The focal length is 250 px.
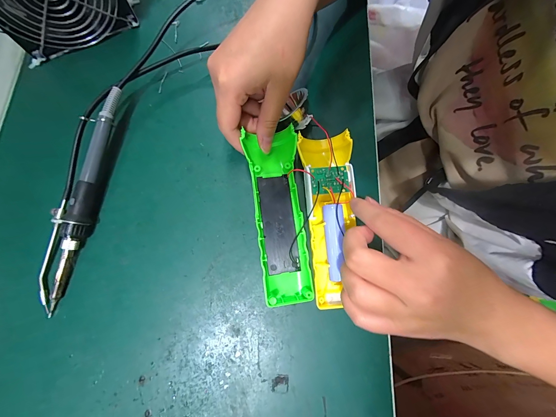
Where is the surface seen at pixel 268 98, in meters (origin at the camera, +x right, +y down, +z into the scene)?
(-0.008, -0.094, 0.211)

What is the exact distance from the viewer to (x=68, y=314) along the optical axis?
0.22 m

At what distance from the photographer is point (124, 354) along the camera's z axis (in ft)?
0.70

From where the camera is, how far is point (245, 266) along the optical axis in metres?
0.24

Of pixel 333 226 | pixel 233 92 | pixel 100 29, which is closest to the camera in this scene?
pixel 233 92

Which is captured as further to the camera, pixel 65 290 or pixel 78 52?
pixel 78 52

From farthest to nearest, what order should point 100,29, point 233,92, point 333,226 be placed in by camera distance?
point 100,29 → point 333,226 → point 233,92

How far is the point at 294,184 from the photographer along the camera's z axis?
0.23 m

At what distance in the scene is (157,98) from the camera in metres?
0.27

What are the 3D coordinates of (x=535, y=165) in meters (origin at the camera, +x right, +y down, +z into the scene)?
(0.190, -0.032, 0.182)

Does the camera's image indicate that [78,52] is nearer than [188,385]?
No

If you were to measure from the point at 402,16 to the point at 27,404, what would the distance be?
841 mm

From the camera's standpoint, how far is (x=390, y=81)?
1.196 feet

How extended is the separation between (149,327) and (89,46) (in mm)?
319

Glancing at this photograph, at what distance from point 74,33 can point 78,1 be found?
0.04 m

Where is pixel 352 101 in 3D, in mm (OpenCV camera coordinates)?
(85, -121, 279)

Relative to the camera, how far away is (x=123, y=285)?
230 mm

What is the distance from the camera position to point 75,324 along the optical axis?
0.22 m

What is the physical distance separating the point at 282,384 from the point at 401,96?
1.236ft

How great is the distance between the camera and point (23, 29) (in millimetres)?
244

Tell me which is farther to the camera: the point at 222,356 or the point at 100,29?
the point at 100,29

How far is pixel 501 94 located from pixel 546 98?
0.131 ft

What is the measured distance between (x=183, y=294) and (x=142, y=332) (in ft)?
0.15
